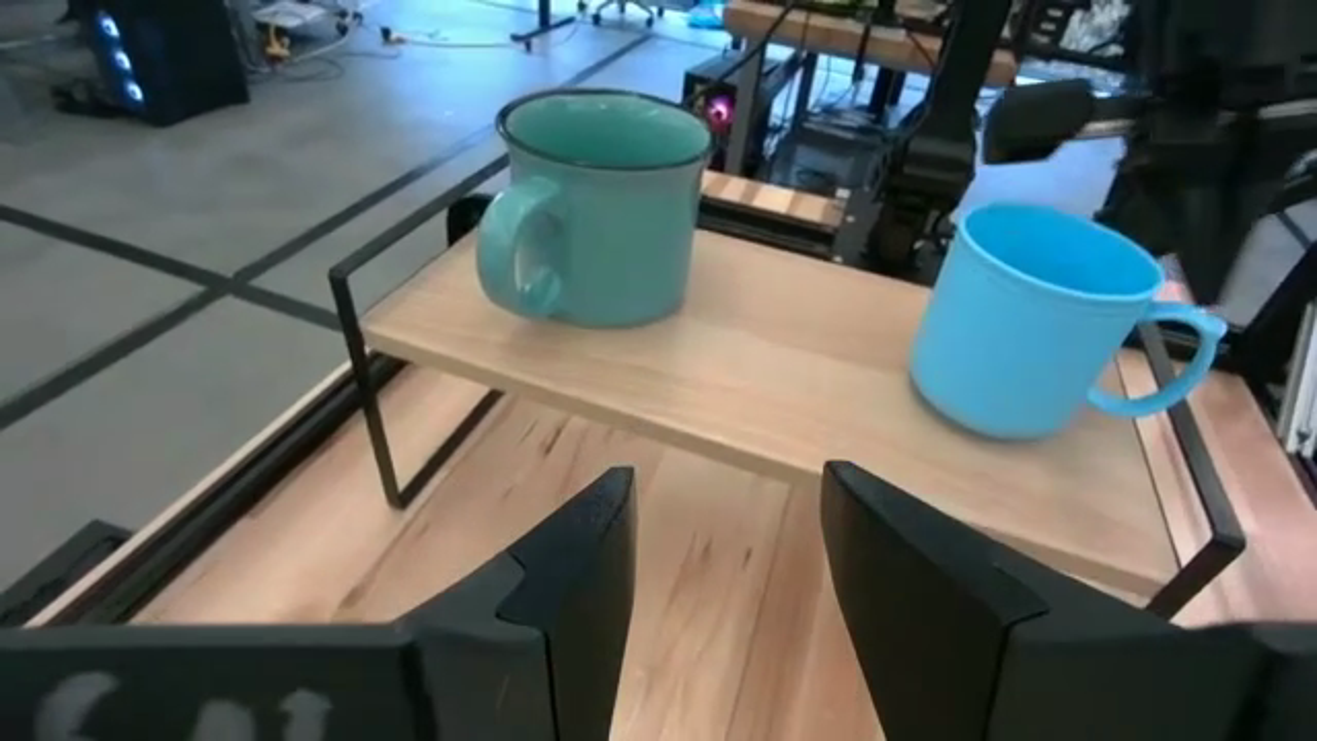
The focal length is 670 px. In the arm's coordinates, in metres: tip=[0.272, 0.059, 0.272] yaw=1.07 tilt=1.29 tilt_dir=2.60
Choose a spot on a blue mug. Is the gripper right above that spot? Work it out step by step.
Blue mug: at (1044, 291)
Where the gripper would land: below the image
Error right in the image ≈ 0.151 m
Error up in the image ≈ 0.164 m
Image right, in the arm's axes = (cos(yaw), sin(yaw)) = (cos(1.07), sin(1.07)) = (0.480, 0.877)
Image up, in the arm's axes = (-sin(yaw), cos(yaw)) = (-0.877, 0.480)
Move = error right · image right + error up · image up = 0.151 · (0.480, 0.877) + 0.164 · (-0.877, 0.480) = (-0.071, 0.211) m
Goal = tip + move = (0.272, 0.059) + (-0.071, 0.211) = (0.201, 0.270) m
Length of the move = √((-0.071)² + 0.211²) = 0.223 m
Lined up (within 0.02 m)? 0.223 ≥ 0.02, so no
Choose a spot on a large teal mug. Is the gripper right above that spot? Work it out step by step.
Large teal mug: at (587, 227)
Where the gripper would land: below the image
Error right in the image ≈ -0.041 m
Error up in the image ≈ 0.227 m
Image right, in the arm's axes = (cos(yaw), sin(yaw)) = (cos(1.07), sin(1.07)) = (0.480, 0.877)
Image up, in the arm's axes = (-sin(yaw), cos(yaw)) = (-0.877, 0.480)
Move = error right · image right + error up · image up = -0.041 · (0.480, 0.877) + 0.227 · (-0.877, 0.480) = (-0.219, 0.073) m
Goal = tip + move = (0.272, 0.059) + (-0.219, 0.073) = (0.053, 0.132) m
Length of the move = √((-0.219)² + 0.073²) = 0.231 m
Lined up (within 0.02 m)? 0.231 ≥ 0.02, so no
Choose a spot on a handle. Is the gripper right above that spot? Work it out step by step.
Handle: at (519, 276)
Where the gripper would land: below the image
Error right in the image ≈ -0.072 m
Error up in the image ≈ 0.210 m
Image right, in the arm's axes = (cos(yaw), sin(yaw)) = (cos(1.07), sin(1.07)) = (0.480, 0.877)
Image up, in the arm's axes = (-sin(yaw), cos(yaw)) = (-0.877, 0.480)
Move = error right · image right + error up · image up = -0.072 · (0.480, 0.877) + 0.210 · (-0.877, 0.480) = (-0.219, 0.038) m
Goal = tip + move = (0.272, 0.059) + (-0.219, 0.038) = (0.053, 0.097) m
Length of the move = √((-0.219)² + 0.038²) = 0.222 m
Lined up (within 0.02 m)? 0.222 ≥ 0.02, so no
